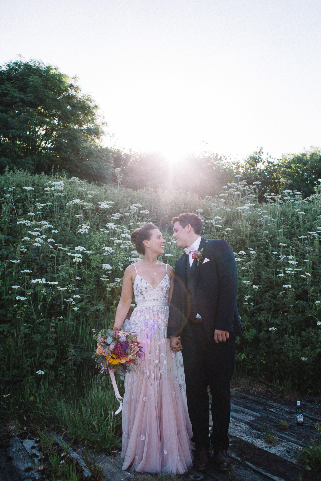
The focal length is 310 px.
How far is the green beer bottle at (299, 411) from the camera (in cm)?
337.1
